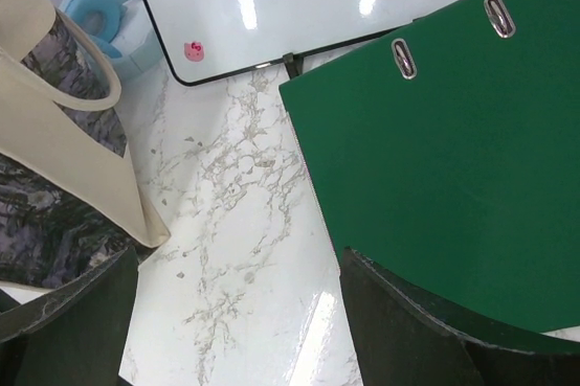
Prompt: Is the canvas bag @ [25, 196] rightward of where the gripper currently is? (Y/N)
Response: N

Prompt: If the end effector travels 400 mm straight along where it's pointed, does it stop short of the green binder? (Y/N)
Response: N

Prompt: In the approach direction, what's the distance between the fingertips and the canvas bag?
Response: 205 mm

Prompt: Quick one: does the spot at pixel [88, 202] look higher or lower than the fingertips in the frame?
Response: higher

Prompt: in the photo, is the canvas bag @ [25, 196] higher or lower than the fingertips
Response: higher

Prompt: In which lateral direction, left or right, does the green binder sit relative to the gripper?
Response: right

